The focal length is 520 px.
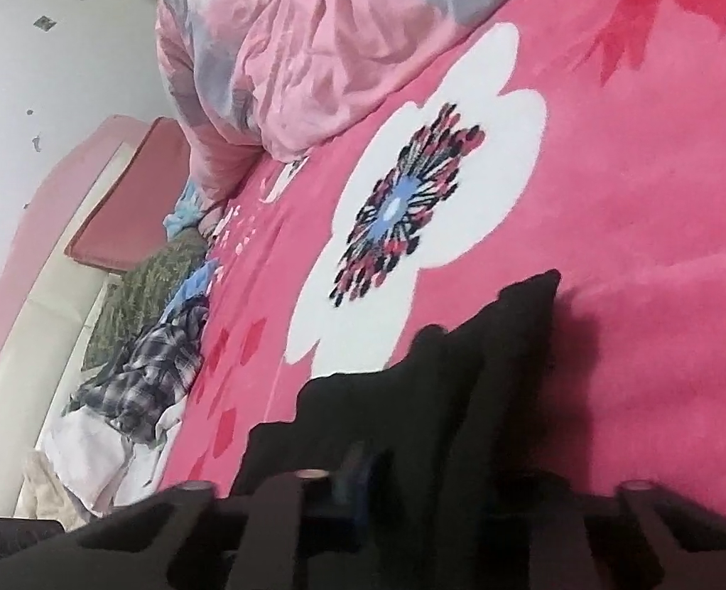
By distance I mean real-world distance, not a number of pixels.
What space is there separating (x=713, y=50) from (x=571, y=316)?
0.10m

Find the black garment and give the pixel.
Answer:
(460,387)

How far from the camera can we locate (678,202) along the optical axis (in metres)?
0.12

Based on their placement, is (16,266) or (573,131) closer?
(573,131)

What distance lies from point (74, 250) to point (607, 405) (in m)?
1.56

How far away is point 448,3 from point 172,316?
2.051 feet

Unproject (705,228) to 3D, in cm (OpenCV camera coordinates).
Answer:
(8.2, -1.7, 10.8)

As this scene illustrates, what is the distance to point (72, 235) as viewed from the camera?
1.41 m

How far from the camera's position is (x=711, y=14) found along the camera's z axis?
0.14 metres

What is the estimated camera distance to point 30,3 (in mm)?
1710

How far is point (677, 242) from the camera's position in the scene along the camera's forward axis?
0.378 ft

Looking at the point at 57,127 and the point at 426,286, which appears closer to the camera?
the point at 426,286

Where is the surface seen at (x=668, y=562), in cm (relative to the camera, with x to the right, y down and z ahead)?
(4.0, 3.5, 5.5)

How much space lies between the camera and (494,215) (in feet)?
0.67

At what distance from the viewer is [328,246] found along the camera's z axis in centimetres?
39.3

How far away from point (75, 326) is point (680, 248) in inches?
59.10

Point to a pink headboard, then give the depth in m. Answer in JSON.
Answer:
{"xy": [13, 315], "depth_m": 1.256}

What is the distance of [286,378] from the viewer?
34.3 centimetres

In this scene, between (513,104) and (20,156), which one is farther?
(20,156)
